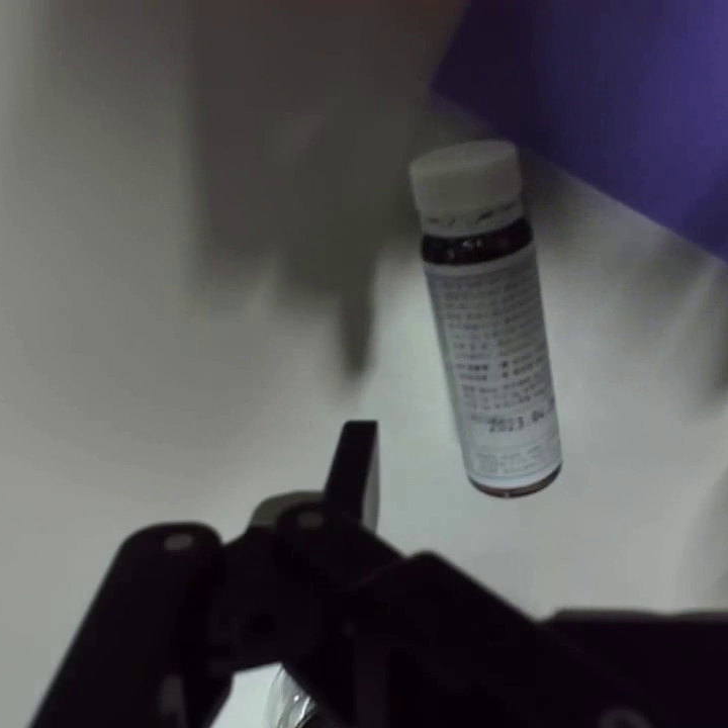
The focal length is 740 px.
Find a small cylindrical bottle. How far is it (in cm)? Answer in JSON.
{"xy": [476, 234], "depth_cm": 14.7}
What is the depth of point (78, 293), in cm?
16.9
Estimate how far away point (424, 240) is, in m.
0.155
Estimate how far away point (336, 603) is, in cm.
9.8
